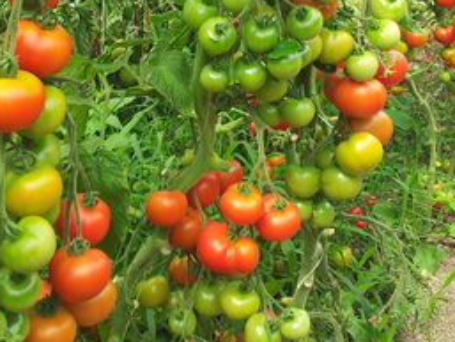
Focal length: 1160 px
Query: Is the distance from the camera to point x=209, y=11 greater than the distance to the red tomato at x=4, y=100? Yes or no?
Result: Yes
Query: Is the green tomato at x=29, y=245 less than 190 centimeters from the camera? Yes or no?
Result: Yes
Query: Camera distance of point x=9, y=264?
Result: Around 98 centimeters
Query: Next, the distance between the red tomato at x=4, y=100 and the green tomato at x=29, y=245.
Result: Around 13 centimeters
